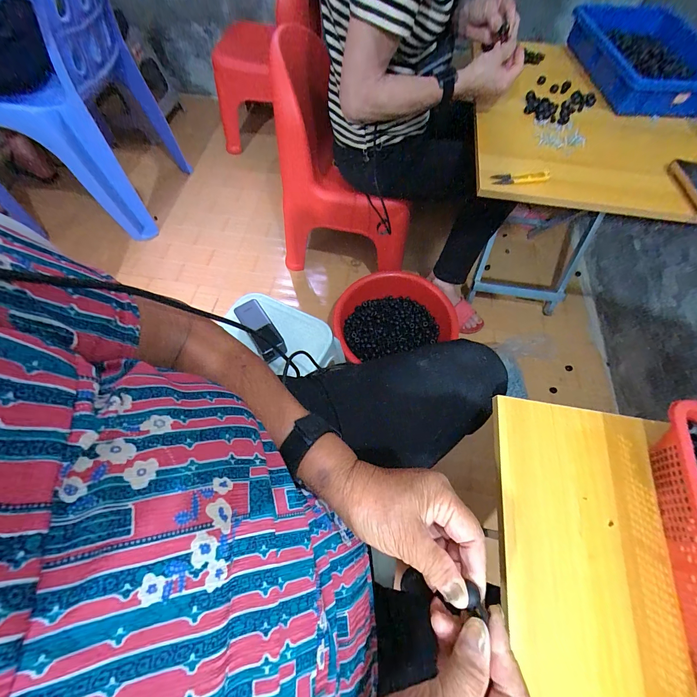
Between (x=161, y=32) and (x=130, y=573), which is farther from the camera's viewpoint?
(x=161, y=32)

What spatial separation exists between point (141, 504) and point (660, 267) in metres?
1.233

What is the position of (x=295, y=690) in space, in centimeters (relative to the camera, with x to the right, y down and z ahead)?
(-2.8, 17.9, 16.1)

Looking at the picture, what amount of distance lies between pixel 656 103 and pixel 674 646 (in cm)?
94.1

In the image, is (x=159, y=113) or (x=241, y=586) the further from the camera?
(x=159, y=113)

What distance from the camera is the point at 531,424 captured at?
368mm

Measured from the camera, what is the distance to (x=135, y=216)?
3.405 ft

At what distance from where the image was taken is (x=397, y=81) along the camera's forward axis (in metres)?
0.574

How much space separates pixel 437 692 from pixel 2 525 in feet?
0.790

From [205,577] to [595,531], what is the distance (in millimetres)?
381

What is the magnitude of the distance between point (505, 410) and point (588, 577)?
0.566ft

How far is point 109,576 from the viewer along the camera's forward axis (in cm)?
12.2

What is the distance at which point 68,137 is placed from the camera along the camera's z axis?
785 mm

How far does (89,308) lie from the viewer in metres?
0.187

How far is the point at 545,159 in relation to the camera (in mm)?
591

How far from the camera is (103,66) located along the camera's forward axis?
0.745 m

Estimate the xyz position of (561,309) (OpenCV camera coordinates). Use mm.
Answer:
(718, -132, 1036)

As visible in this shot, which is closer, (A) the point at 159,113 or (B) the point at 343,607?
(B) the point at 343,607

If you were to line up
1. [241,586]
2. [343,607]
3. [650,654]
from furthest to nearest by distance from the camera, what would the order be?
[650,654], [343,607], [241,586]

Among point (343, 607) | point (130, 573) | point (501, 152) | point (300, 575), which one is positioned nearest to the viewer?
point (130, 573)

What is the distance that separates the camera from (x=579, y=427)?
0.368 m

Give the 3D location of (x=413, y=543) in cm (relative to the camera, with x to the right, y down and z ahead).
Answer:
(4.7, 14.1, 22.3)

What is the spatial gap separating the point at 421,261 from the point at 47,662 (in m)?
1.089
